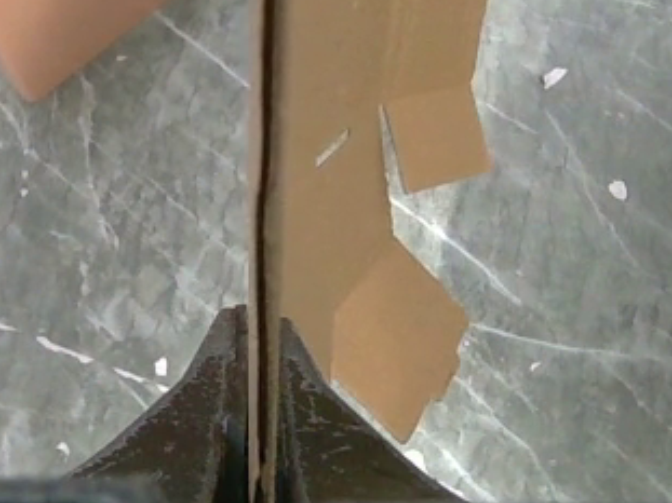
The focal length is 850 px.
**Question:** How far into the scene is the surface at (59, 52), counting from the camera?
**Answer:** 43.7 centimeters.

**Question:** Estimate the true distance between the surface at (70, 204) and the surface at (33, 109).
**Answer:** 6.3 centimeters.

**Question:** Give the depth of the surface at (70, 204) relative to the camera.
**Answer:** 43.0 centimeters.

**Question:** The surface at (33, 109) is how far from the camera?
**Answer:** 45.0 centimeters.

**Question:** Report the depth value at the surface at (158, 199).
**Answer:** 43.2 centimeters.

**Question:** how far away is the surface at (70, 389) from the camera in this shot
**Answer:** 39.6 centimeters.

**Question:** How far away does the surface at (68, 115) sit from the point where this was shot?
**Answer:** 44.8 centimeters.

